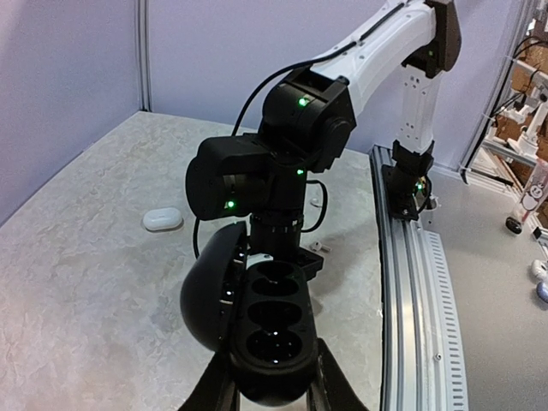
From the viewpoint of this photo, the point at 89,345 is twenty-nine centimetres away.
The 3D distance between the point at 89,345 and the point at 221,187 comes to twenty-nine centimetres.
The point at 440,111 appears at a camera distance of sixty-nine centimetres.
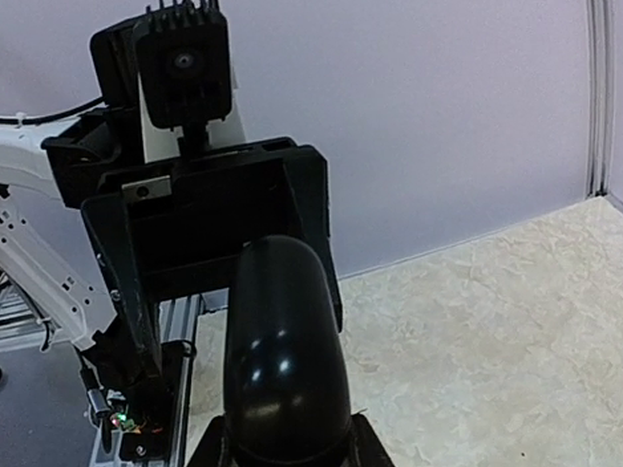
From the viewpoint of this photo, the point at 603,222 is sixty-two centimetres away.
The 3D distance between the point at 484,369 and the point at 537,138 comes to thirty-eight centimetres.
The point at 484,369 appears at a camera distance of forty-nine centimetres.
